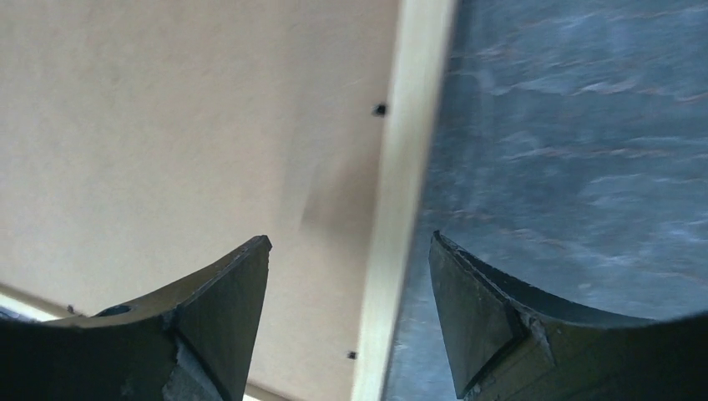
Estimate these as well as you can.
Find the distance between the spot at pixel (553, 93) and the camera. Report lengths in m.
0.121
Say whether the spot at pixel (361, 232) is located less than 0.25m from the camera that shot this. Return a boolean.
true
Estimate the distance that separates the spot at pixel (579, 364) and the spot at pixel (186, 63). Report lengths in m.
0.177
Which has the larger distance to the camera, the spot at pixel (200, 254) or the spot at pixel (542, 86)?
spot at pixel (200, 254)
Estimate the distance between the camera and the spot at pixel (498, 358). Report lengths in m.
0.079
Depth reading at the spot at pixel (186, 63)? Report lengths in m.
0.162
